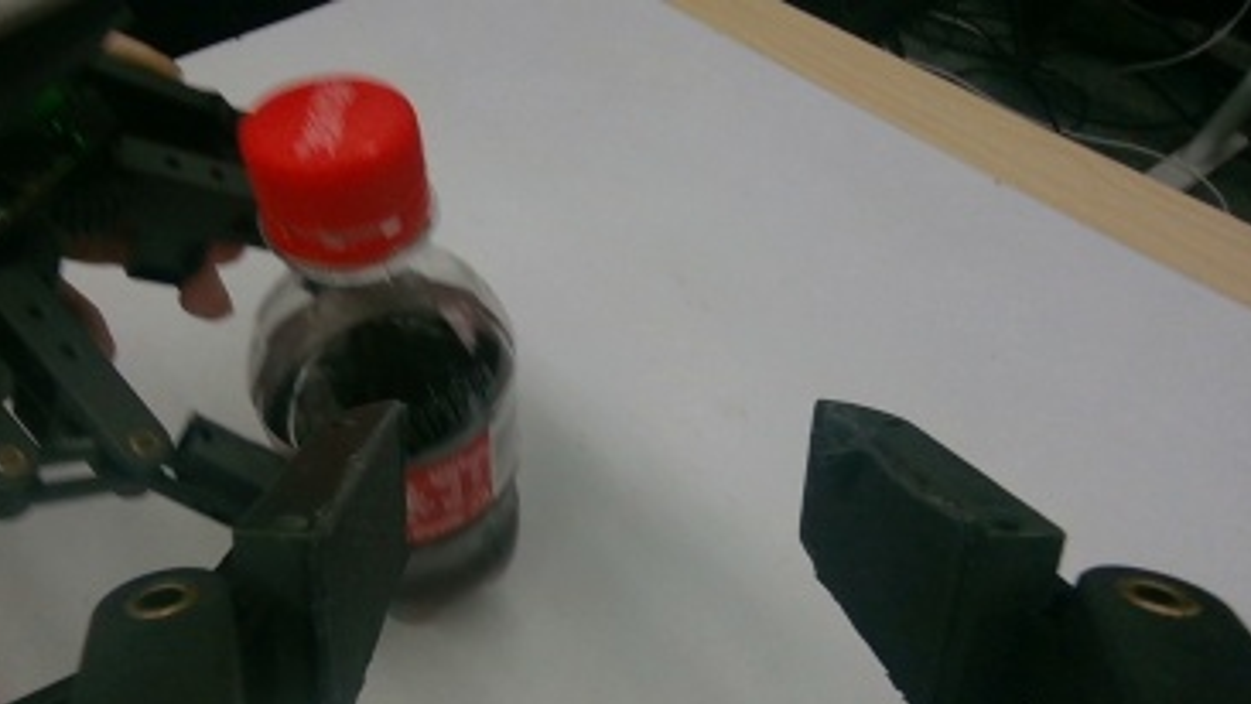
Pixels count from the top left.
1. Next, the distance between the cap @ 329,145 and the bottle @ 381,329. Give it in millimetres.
roughly 38 mm
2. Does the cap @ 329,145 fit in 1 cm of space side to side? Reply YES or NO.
NO
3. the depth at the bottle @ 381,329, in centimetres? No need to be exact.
roughly 15 cm
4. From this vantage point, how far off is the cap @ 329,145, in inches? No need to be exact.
roughly 5 in
